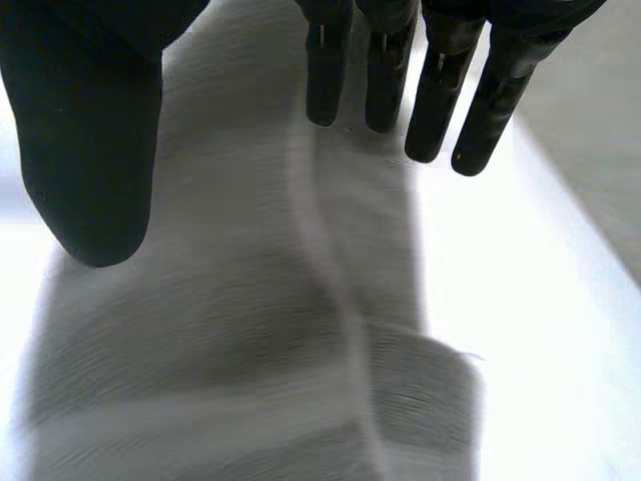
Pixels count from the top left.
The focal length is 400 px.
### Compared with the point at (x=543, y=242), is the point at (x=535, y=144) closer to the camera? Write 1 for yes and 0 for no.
0

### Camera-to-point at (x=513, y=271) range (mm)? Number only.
551

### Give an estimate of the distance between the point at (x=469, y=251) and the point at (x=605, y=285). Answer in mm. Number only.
248

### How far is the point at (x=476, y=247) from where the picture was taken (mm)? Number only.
551

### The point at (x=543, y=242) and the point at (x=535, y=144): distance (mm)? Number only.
272

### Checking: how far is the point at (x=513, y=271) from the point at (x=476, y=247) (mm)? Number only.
63

